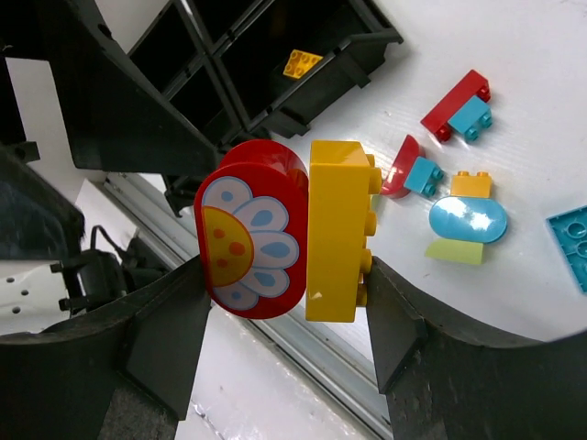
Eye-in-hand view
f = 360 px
Tell me the distance from the camera to the spot at (107,245). Give it in cm. Tell me briefly.

Roughly 61.9 cm from the viewpoint.

Please report the distance between the lens and the spot at (336,373). Give it in cm. Tell me briefly.

Approximately 40.5 cm.

What's the camera depth reading for the spot at (313,83) in cm? Tell me briefly.

Roughly 36.7 cm from the viewpoint.

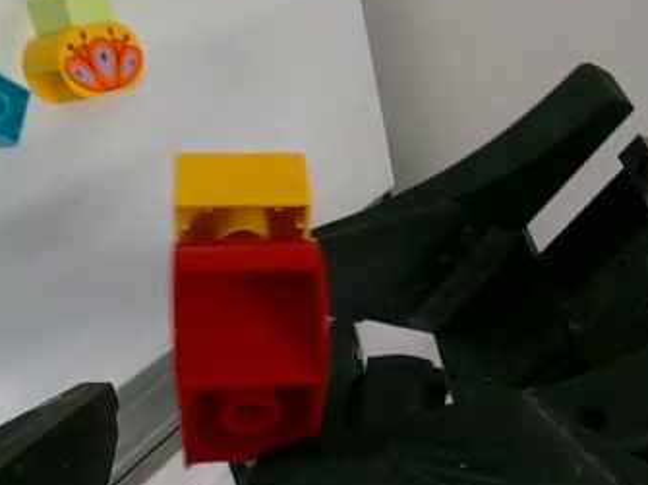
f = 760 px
Tell me the distance from the camera to the spot at (142,259). Give it in cm. Tell me briefly.

Roughly 50.5 cm from the viewpoint.

Please report the distance between the lens and the spot at (188,352). Give it in cm. Tell me briefly.

Approximately 15.6 cm.

What's the camera depth reading for the spot at (235,49) in cm? Tell me briefly.

Roughly 59.1 cm from the viewpoint.

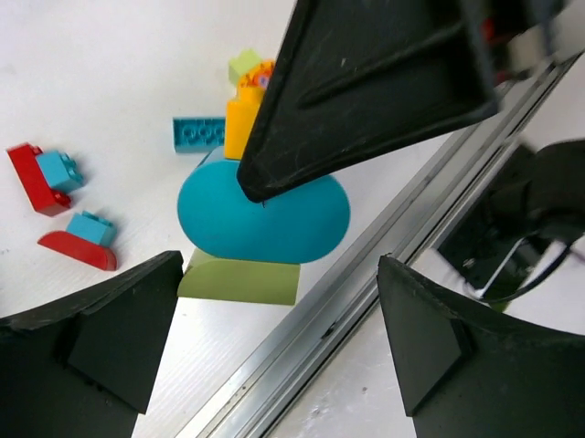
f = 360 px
Tell me the distance from the camera to the spot at (293,423). Give it in cm. Tell me briefly.

Roughly 35.6 cm from the viewpoint.

Please report the distance between the lens and the spot at (568,65). Give it in cm. Tell me briefly.

Approximately 52.2 cm.

What's the camera depth reading for the spot at (364,20) in cm? Tell me briefly.

Roughly 9.9 cm from the viewpoint.

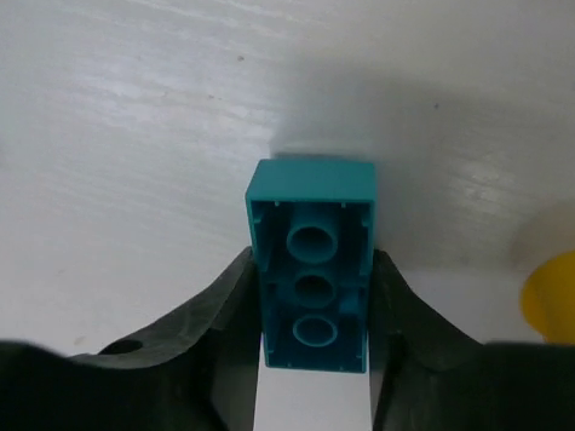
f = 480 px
Tell me the distance from the camera to the spot at (105,177). Give it in cm. Tell me briefly.

Roughly 14.9 cm from the viewpoint.

Please report the distance between the lens and the spot at (377,147). Give it in cm. Tell me briefly.

Approximately 12.7 cm.

What's the camera depth reading for the spot at (373,7) in cm? Tell me briefly.

Roughly 10.7 cm from the viewpoint.

